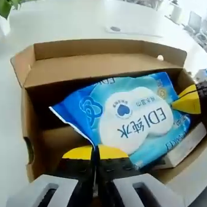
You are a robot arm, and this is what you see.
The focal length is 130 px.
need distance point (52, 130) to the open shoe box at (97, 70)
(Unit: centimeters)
12.3 cm.
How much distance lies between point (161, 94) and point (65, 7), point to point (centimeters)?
67.1 cm.
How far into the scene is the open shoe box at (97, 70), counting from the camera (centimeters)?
18.0 cm.
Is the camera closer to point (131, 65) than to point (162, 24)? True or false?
True.
